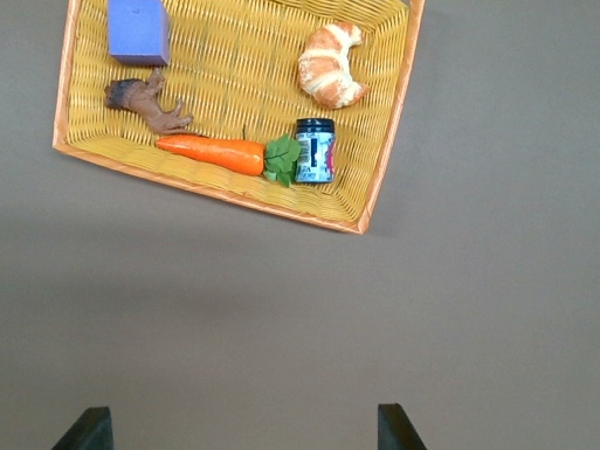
Work out how far the spot at pixel x=371, y=331 is from the camera's viewpoint.
Options: 64 cm | 29 cm
-> 64 cm
I want to know how far the spot at pixel x=446, y=122 is from the camera.
Options: 94 cm | 61 cm
-> 61 cm
Estimate the distance from the camera to the spot at pixel x=29, y=307.
Options: 124 cm | 60 cm | 258 cm
-> 60 cm
Can you tell how far the spot at pixel x=434, y=317 is from the camera?
Options: 14 cm | 64 cm | 30 cm
-> 64 cm
Estimate how far the spot at pixel x=385, y=119 lies from the spot at pixel x=434, y=317 in the physical scene.
Options: 56 cm | 14 cm | 28 cm
-> 28 cm
For this image, determine the depth of the spot at pixel x=56, y=358.
Options: 61 cm | 35 cm
-> 61 cm
The spot at pixel x=529, y=275 from the spot at pixel x=371, y=331, distance?
Options: 23 cm | 49 cm
-> 23 cm
How far is the spot at pixel x=385, y=119 from where the picture was taken?
Options: 25 cm | 38 cm | 56 cm
-> 56 cm
